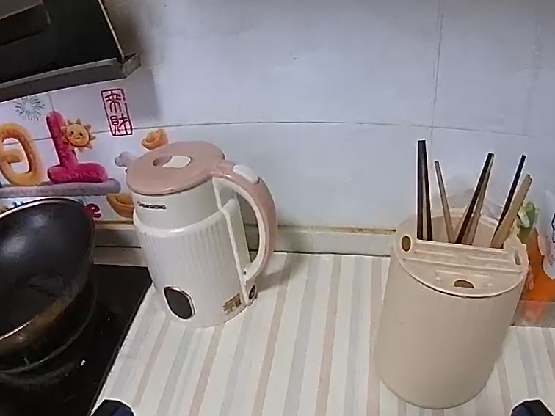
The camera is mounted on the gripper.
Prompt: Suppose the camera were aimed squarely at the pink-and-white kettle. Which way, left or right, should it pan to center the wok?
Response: left

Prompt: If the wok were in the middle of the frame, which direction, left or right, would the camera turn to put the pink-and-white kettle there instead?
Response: right

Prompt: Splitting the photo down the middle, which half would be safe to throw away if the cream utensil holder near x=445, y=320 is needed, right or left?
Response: left

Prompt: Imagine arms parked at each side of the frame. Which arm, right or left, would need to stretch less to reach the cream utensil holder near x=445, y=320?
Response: right

